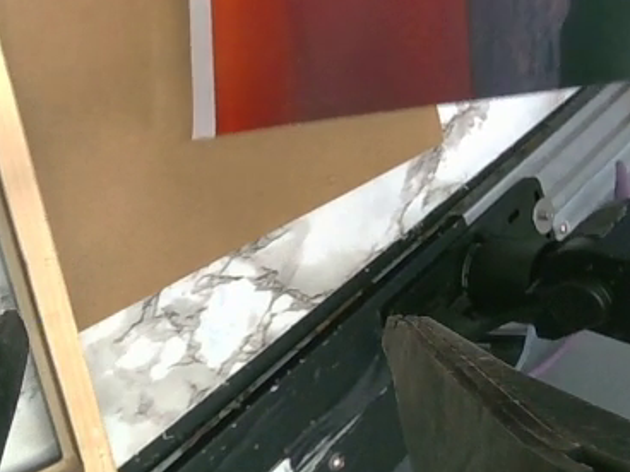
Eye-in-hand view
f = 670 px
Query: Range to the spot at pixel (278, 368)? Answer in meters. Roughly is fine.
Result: 0.42 m
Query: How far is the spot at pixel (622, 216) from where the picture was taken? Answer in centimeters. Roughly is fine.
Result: 45 cm
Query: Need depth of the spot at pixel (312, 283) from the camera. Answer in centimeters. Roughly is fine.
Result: 43 cm
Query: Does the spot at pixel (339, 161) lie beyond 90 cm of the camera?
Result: no
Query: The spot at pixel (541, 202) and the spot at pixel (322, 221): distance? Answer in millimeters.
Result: 235 mm
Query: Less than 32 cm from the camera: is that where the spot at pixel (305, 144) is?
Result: no
